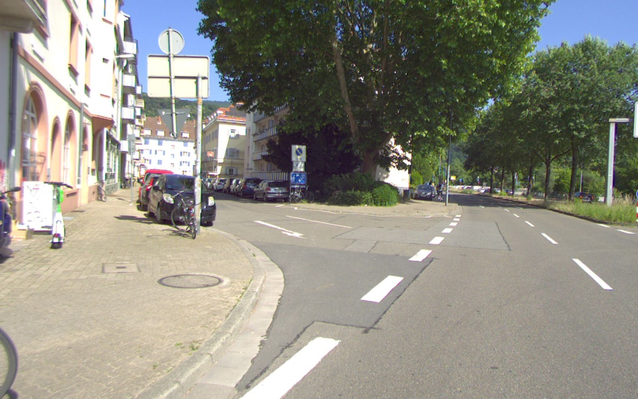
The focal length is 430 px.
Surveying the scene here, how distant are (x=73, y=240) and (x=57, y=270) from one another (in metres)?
3.12

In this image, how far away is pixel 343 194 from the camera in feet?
85.6

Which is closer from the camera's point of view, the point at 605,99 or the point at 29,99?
the point at 29,99

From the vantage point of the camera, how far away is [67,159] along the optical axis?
1606cm

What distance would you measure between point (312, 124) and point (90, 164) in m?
15.1

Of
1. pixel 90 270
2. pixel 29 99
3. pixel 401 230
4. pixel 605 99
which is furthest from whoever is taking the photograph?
pixel 605 99

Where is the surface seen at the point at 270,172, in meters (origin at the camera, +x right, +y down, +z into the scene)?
(-6.31, -3.40, 55.20)

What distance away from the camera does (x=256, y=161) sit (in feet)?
213

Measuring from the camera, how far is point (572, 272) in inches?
294

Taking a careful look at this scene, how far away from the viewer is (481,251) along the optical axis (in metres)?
9.66

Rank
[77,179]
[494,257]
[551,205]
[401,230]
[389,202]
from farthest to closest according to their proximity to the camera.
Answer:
[551,205] > [389,202] > [77,179] > [401,230] > [494,257]

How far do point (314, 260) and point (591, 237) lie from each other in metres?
10.0

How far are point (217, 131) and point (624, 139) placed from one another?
61726mm

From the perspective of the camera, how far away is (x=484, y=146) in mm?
56288

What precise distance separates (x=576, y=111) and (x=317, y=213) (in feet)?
72.1

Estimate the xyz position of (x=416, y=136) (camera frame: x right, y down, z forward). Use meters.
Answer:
(5.87, -3.62, 25.37)

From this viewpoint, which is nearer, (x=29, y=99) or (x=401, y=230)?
(x=29, y=99)

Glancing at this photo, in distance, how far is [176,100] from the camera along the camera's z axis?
10980 millimetres

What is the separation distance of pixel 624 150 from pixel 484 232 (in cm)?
2667

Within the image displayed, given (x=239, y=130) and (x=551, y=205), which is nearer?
(x=551, y=205)

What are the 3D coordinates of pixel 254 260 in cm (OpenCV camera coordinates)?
(-117, 106, 777)

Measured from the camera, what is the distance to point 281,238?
11.0 meters

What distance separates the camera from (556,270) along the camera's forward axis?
25.0 feet
